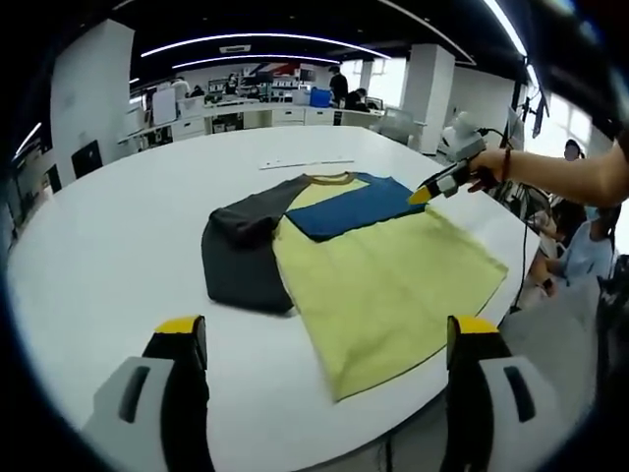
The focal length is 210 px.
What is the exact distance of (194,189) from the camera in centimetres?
42.7

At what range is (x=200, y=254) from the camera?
269mm

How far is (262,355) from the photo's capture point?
0.171 meters

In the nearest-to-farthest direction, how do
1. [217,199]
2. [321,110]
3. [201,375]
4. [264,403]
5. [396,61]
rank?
[201,375] → [264,403] → [217,199] → [321,110] → [396,61]

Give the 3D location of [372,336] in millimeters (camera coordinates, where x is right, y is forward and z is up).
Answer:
(52, 196, -109)

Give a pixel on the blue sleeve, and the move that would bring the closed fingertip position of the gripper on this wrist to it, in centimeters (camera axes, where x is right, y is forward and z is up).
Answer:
[353, 208], offset (5.7, 25.9, 9.5)

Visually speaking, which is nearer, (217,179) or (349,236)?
(349,236)

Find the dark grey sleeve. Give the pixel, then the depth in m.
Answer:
(241,256), 0.268 m

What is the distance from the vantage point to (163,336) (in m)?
0.062

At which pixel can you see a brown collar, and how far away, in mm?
[331,179], 480 mm

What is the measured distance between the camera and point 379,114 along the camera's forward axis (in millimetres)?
2676

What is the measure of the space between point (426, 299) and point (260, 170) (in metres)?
0.481

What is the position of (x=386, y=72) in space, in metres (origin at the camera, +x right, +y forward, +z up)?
(1.702, 4.196, 4.356)

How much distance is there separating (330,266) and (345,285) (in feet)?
0.113

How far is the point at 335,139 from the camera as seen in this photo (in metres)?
0.845

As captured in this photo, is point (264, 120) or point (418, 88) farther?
point (418, 88)

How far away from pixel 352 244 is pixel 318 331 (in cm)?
15.0

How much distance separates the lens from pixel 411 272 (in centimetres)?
27.5

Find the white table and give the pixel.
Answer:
[118, 236]

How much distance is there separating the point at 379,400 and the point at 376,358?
46 millimetres

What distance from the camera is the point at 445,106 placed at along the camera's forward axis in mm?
3300
